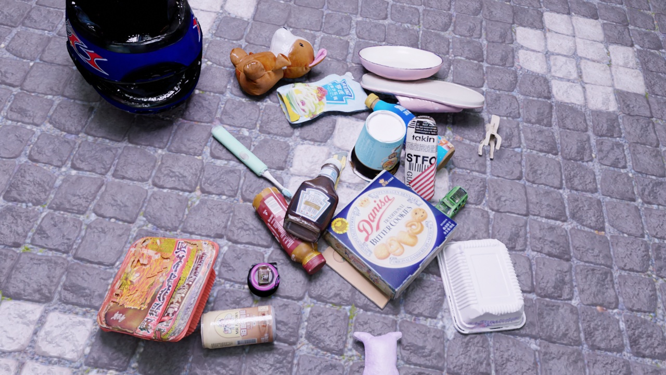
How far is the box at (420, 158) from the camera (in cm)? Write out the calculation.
Edge pixels: (427, 116), (424, 199)
True span ≈ 16.3 cm
Span in pixels = sqrt((427 - 424)^2 + (199 - 116)^2) = 83 px
Focal length ≈ 480 px
Depth = focal length * true span / span in pixels = 480 * 16.3 / 83 = 94.3 cm
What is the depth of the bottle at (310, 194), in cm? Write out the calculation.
Edge pixels: (336, 154), (299, 238)
True span ≈ 16.9 cm
Span in pixels = sqrt((336 - 299)^2 + (238 - 154)^2) = 92 px
Depth = focal length * true span / span in pixels = 480 * 16.9 / 92 = 88.2 cm
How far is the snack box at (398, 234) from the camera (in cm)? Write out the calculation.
Edge pixels: (353, 199), (428, 264)
True span ≈ 18.4 cm
Span in pixels = sqrt((428 - 353)^2 + (264 - 199)^2) = 99 px
Depth = focal length * true span / span in pixels = 480 * 18.4 / 99 = 89.2 cm
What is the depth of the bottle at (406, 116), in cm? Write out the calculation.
Edge pixels: (370, 93), (447, 162)
True span ≈ 22.0 cm
Span in pixels = sqrt((447 - 370)^2 + (162 - 93)^2) = 103 px
Depth = focal length * true span / span in pixels = 480 * 22.0 / 103 = 102.5 cm
